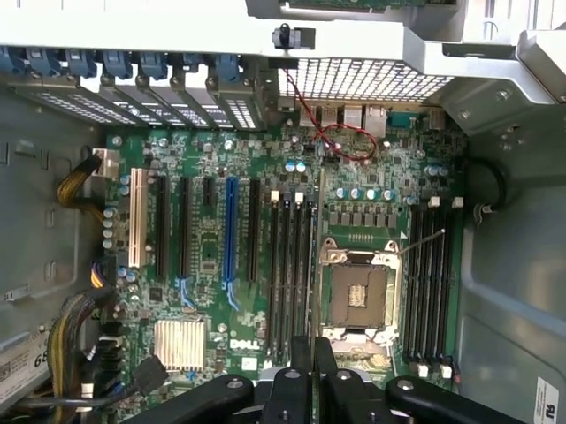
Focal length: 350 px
Which is closest to the camera between the socket @ 357,297 and point 298,360?
Point 298,360 is the nearer one.
Which is closest to the camera between the motherboard @ 212,264 and point 477,42?
Point 477,42 is the nearer one.
Please tell me the depth of point 92,276 as seen from the camera.
The camera is 0.285 metres from point 92,276.
How far into the scene is point 368,230, counting from the camera?
Its depth is about 0.313 metres.
distance camera point 120,164
0.312 metres, roughly.
